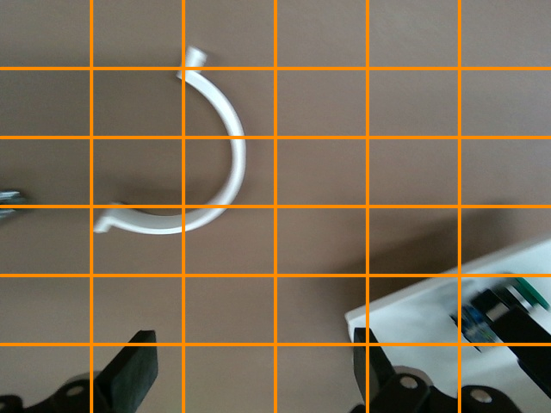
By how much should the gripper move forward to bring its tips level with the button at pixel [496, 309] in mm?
Estimated 150 mm.

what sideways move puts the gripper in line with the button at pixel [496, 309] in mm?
220 mm to the right or so.

